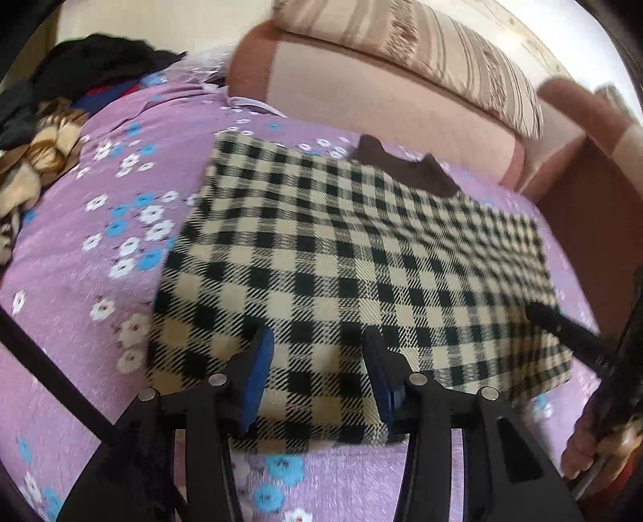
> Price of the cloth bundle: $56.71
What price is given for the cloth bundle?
$56.71
> Need the closer of the sofa at x=362, y=92 and the checked garment at x=342, y=261 to the camera.
the checked garment
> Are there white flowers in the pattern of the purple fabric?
Yes, there are.
> Now find how far the sofa at x=362, y=92 is from the checked garment at x=342, y=261. I need it in cm.
41.4 centimeters
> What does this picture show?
A black and cream checked cloth item lies on a purple floral cover in front of a brown and beige sofa, with black robot grippers reaching in and other clothes piled to the left.
> What is the distance between the camera and pixel x=363, y=429? I need it in cm.
10.6 centimeters
> Which is the more faraway one, pixel x=257, y=272 or pixel x=381, y=393?
pixel x=257, y=272
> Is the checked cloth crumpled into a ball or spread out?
It is spread out mostly flat.
